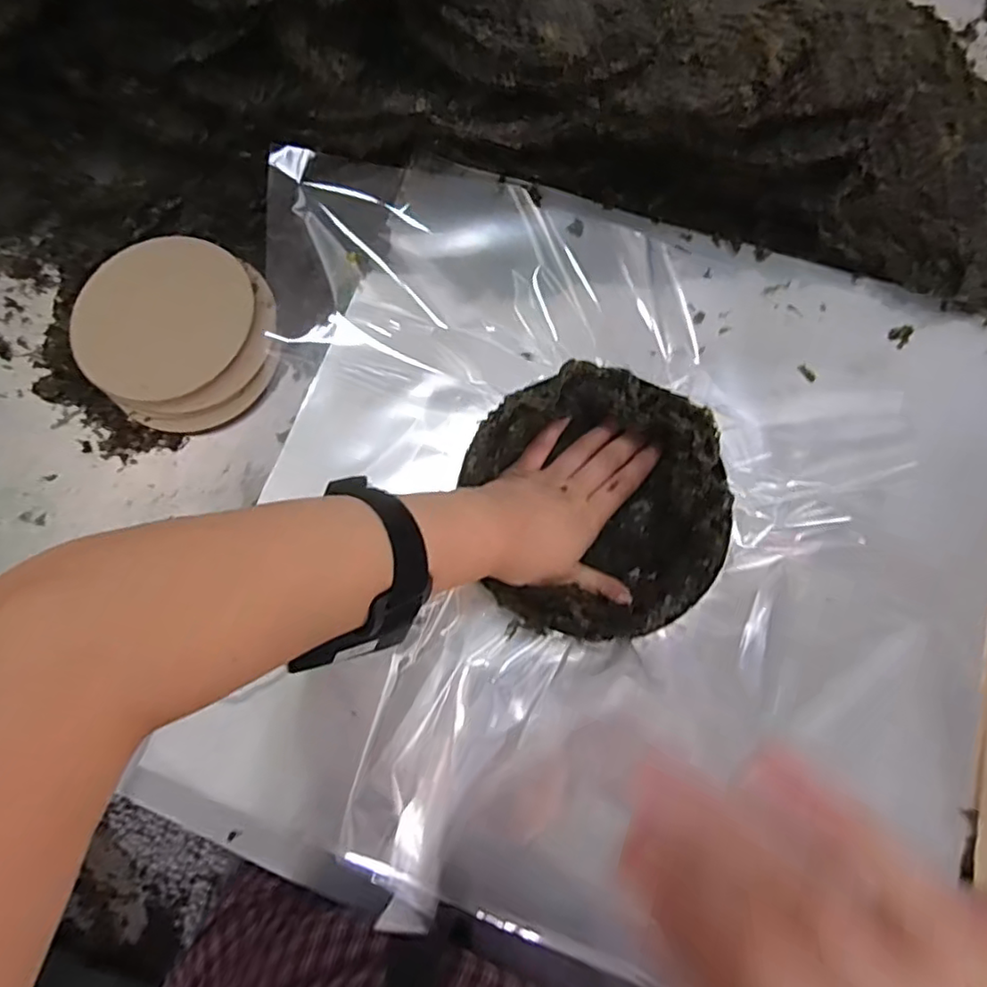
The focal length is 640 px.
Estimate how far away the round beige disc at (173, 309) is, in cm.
49.9
